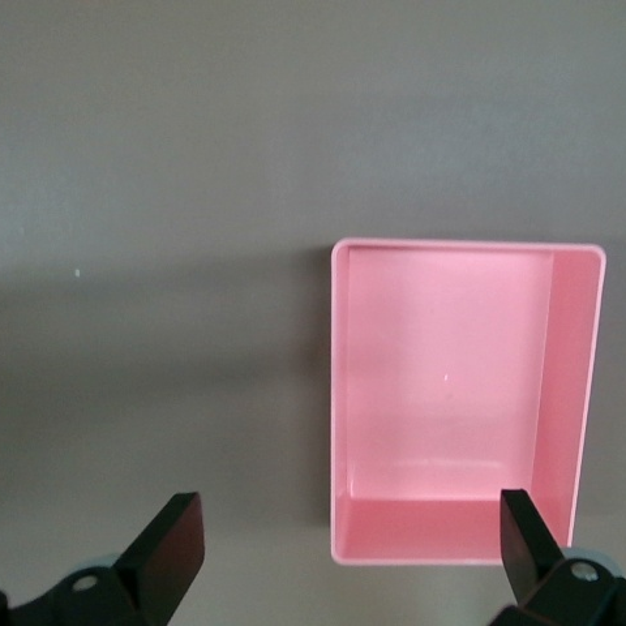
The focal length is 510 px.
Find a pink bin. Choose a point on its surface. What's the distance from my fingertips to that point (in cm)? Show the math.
Where the fingertips would meet: at (351, 498), depth ≈ 16.4 cm
Pink bin: at (459, 397), depth ≈ 57.2 cm
Ahead = object depth - fingertip depth = 57.2 - 16.4 = 40.8 cm
Right of the fingertips ≈ 9.5 cm
Down from the fingertips ≈ 3.3 cm
Distance = √(ahead² + right² + down²) = √(40.8² + 9.5² + 3.3²) = 42.0 cm
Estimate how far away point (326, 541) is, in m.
0.61
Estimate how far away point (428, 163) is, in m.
0.51
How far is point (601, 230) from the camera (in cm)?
53.4
